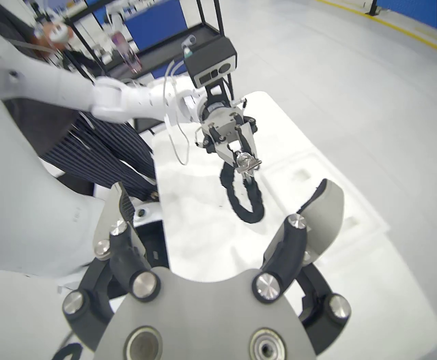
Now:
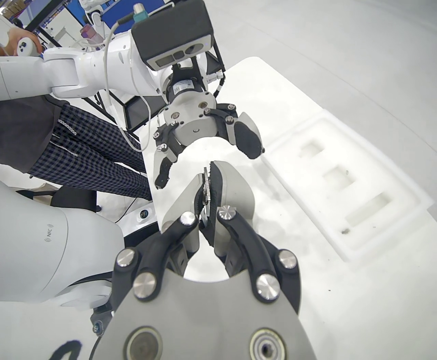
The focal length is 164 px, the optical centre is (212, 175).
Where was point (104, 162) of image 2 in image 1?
[112, 158]
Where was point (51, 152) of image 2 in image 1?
[68, 140]
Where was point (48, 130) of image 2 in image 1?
[69, 119]
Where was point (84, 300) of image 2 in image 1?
hidden
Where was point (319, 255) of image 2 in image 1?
hidden
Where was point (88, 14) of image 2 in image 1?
[109, 15]
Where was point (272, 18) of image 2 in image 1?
[279, 55]
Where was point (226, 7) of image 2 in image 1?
[239, 36]
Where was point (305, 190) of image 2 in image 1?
[293, 207]
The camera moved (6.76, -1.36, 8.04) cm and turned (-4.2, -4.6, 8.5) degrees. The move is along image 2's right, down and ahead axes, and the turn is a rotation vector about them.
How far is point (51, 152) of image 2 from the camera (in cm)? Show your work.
In image 1: (68, 140)
Lens distortion: too large to triangulate
Depth by eye ~ 59.7 cm
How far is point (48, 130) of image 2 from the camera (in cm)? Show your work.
In image 1: (69, 119)
Lens distortion: too large to triangulate
Depth by eye ~ 57.4 cm
